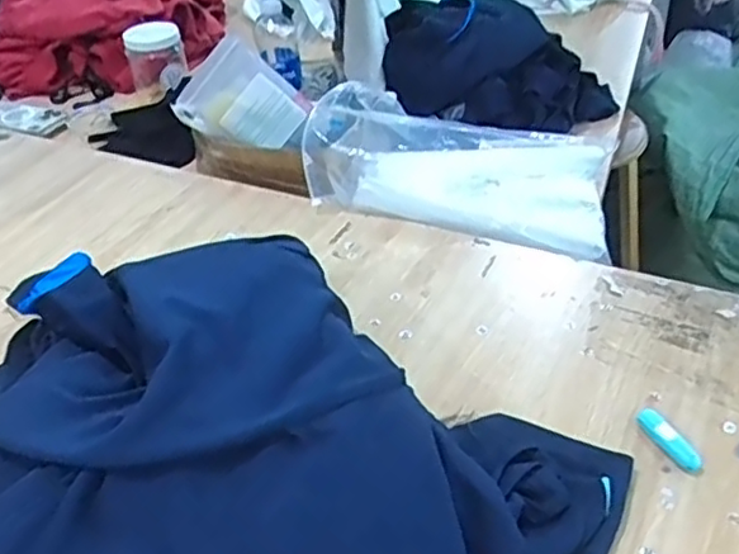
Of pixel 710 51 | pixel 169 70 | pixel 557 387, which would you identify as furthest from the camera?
pixel 710 51

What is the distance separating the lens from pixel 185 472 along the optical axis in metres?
0.488

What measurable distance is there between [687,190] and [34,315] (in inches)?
52.68

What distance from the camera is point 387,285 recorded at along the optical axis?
2.761ft

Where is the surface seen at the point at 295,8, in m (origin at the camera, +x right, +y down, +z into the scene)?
(-0.104, -0.383, 1.089)

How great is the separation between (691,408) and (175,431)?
44.5cm

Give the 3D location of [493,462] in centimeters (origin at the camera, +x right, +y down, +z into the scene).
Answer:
(9.9, 14.8, 59.8)

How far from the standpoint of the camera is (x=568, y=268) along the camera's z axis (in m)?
0.825

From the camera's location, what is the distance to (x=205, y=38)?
1382mm

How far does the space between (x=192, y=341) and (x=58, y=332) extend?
132 mm

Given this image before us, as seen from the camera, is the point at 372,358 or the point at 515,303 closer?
the point at 372,358

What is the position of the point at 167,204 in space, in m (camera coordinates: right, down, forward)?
(-0.258, -0.093, 0.981)

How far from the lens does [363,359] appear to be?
0.608 meters

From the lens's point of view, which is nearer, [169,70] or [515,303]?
[515,303]

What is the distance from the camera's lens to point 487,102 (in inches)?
43.37

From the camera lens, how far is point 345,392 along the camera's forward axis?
561mm

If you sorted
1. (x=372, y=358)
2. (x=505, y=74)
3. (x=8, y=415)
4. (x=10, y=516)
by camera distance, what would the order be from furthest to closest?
(x=505, y=74)
(x=372, y=358)
(x=8, y=415)
(x=10, y=516)

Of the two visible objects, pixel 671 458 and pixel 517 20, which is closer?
pixel 671 458

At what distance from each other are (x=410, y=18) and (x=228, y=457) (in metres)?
0.808

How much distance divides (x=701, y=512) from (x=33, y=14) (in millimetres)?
1270

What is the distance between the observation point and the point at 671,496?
1.963 ft

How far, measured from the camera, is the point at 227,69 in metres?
0.968

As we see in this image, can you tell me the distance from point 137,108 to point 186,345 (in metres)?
0.833
